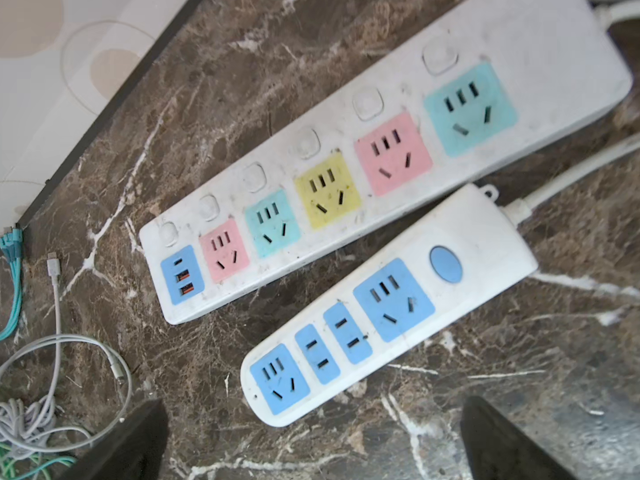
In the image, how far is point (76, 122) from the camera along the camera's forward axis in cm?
32.3

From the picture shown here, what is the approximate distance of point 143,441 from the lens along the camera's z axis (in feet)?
0.263

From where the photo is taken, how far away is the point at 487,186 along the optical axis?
17.7cm

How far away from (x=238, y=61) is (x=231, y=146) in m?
0.063

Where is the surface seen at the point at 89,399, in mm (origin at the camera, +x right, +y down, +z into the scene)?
(-240, 156, 305)

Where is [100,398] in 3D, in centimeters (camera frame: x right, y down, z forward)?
(-22.4, 15.1, 29.9)

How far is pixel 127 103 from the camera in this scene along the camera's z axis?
11.18 inches

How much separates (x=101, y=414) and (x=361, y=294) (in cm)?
30.6

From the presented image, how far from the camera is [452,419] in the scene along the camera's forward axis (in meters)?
0.184

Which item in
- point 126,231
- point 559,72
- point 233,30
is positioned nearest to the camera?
point 559,72

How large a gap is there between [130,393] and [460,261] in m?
0.295

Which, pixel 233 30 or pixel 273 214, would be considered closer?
pixel 273 214

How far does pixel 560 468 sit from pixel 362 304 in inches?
4.58

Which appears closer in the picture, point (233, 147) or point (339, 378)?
point (339, 378)

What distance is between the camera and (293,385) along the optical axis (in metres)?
0.193

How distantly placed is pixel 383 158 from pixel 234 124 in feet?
0.436

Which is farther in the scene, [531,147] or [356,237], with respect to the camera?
[356,237]

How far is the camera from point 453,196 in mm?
163

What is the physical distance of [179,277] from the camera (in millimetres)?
229

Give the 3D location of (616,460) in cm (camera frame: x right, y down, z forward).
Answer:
(15.3, 10.7, 15.6)

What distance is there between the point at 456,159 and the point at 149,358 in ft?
0.968

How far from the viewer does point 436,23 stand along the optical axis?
0.164m

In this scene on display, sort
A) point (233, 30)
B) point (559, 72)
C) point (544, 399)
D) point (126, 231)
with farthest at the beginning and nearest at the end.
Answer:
point (126, 231), point (233, 30), point (544, 399), point (559, 72)
